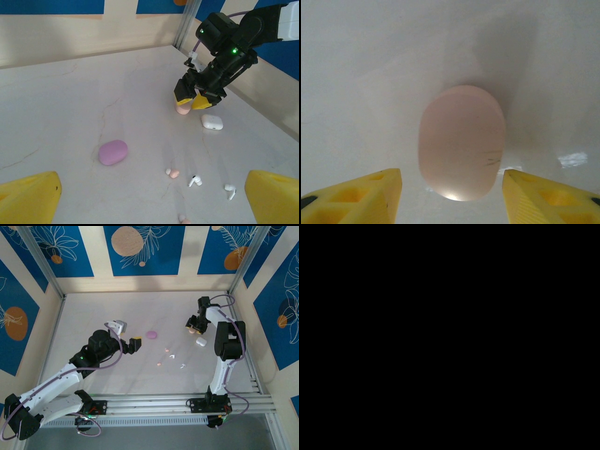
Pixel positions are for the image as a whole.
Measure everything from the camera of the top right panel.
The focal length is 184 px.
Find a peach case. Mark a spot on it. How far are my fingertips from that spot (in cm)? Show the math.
Where the fingertips would meet: pixel (452, 177), depth ≈ 9.4 cm
Peach case: pixel (462, 142), depth ≈ 7.8 cm
Forward = object depth - fingertip depth = 7.8 - 9.4 = -1.6 cm
Right of the fingertips ≈ 0.4 cm
Down from the fingertips ≈ -2.1 cm
Total distance = √(forward² + right² + down²) = √((-1.6)² + 0.4² + (-2.1)²) = 2.7 cm
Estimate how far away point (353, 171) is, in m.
0.15
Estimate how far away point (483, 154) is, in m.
0.08
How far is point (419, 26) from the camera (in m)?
0.10
